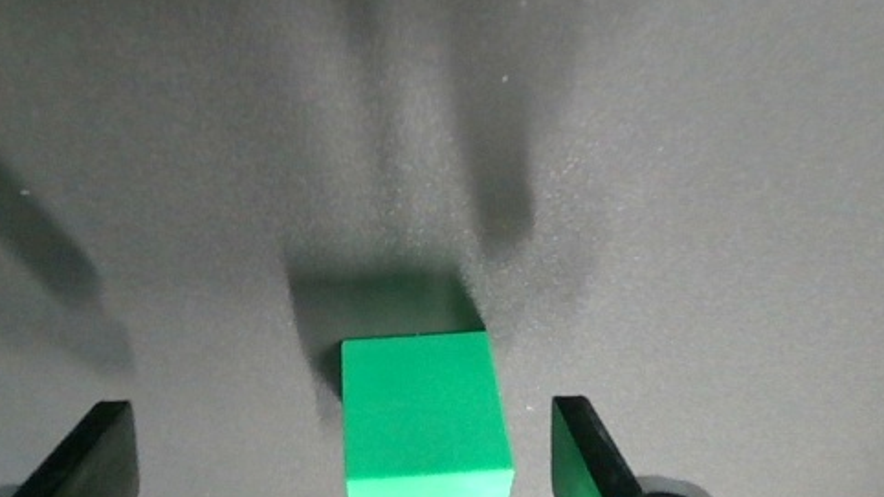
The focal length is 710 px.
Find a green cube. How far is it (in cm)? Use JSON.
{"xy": [428, 452], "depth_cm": 15.0}
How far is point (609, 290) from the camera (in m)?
0.162
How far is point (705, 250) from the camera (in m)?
0.154
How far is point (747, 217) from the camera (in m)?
0.148
